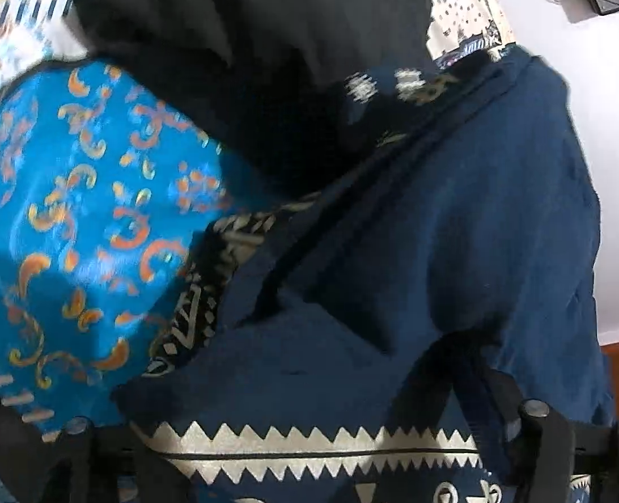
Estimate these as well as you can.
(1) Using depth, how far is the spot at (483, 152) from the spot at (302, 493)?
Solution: approximately 102 millimeters
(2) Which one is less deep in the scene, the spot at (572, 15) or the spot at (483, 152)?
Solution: the spot at (483, 152)
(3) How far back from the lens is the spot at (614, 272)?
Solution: approximately 1324 millimeters
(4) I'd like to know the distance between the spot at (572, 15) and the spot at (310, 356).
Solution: approximately 1387 millimeters
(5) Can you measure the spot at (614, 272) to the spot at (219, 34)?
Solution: approximately 2053 millimeters
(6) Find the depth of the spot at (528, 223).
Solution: approximately 92 millimeters
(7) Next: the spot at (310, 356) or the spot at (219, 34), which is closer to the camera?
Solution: the spot at (310, 356)
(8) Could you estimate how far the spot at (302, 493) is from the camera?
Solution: approximately 68 millimeters
